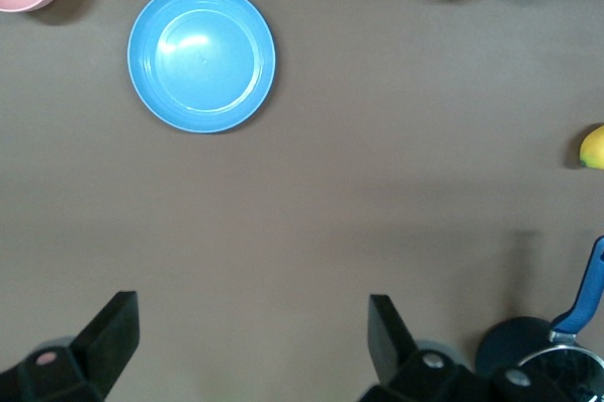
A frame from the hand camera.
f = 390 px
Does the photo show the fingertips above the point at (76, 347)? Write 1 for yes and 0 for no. 1.
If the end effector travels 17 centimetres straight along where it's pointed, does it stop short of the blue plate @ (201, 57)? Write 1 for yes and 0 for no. 1
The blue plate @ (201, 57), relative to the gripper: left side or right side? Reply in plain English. Horizontally, the blue plate @ (201, 57) is offset from the gripper to the left.
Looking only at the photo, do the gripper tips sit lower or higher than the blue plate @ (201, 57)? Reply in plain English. The gripper tips are lower in the photo.
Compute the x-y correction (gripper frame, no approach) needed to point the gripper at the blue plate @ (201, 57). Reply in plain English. To center the blue plate @ (201, 57) on the tool axis, the gripper moves 9.8 centimetres to the left and 15.9 centimetres up.
